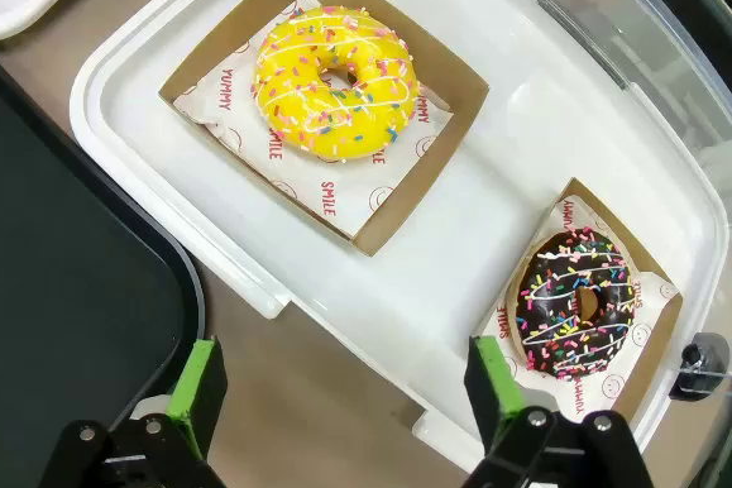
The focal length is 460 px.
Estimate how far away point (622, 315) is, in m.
0.235
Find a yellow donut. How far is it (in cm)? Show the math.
Pixel: (336, 124)
Edges: (256, 64), (414, 98)
Size in the image = sqrt((414 - 256)**2 + (98 - 64)**2) = 162 px
Actual size ~ 8.8 cm
Distance from the camera = focal length * actual size / size in the image = 460 * 8.8 / 162 = 25.0 cm
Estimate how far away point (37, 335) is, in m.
0.225
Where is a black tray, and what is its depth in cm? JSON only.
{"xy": [65, 301], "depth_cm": 23.1}
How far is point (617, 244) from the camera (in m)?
0.257
